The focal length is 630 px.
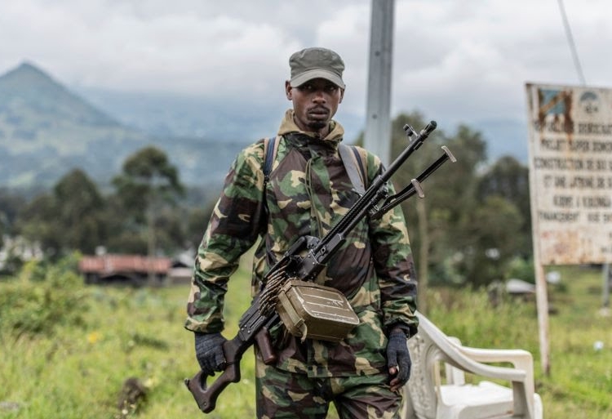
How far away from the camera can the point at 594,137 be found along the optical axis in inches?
237

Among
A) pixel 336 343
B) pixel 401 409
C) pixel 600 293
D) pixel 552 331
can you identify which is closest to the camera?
pixel 336 343

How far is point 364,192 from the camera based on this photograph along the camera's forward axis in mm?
2377

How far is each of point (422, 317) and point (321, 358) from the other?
102 cm

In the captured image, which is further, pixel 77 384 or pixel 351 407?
pixel 77 384

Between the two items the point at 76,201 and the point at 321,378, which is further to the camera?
the point at 76,201

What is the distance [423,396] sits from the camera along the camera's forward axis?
131 inches

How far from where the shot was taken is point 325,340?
2.29 meters

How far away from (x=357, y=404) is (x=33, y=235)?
166ft

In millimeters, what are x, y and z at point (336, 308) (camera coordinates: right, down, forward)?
(106, 342, 2193)

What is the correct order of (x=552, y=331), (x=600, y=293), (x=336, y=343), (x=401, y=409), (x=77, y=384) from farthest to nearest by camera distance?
(x=600, y=293)
(x=552, y=331)
(x=77, y=384)
(x=401, y=409)
(x=336, y=343)

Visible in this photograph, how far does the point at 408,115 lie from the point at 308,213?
2760 centimetres

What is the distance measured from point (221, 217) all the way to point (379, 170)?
0.68m

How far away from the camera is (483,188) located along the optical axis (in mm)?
38469

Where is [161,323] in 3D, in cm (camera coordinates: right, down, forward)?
(-208, 164, 909)

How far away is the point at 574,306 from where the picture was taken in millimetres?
24953

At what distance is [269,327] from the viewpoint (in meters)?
2.44

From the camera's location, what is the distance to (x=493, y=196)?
33.5 m

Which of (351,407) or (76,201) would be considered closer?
(351,407)

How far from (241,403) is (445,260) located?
29879mm

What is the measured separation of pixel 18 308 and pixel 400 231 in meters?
6.03

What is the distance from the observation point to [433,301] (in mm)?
7641

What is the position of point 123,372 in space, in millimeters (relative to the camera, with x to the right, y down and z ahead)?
(-1542, 1373, 5348)
